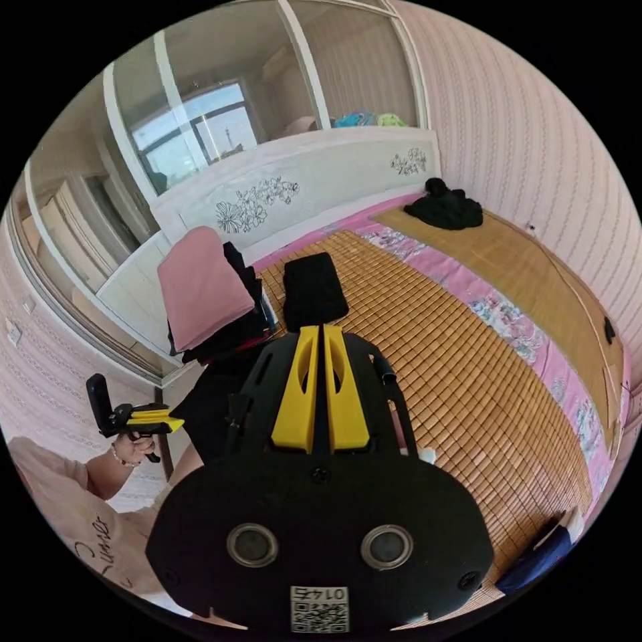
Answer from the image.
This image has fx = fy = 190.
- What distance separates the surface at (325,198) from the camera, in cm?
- 74.0cm
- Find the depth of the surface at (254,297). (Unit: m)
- 0.450m
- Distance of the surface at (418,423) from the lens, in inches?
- 13.3in
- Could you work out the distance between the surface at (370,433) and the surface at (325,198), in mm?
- 922mm
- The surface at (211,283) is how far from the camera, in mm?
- 379mm
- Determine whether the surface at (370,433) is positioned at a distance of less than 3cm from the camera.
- no
